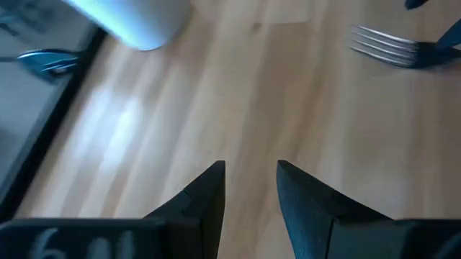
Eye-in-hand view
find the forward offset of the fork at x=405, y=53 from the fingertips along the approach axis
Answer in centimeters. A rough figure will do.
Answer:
Still 8 cm.
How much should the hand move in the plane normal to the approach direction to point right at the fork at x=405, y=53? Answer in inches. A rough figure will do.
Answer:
The gripper should go 5 in to the right and 2 in up.
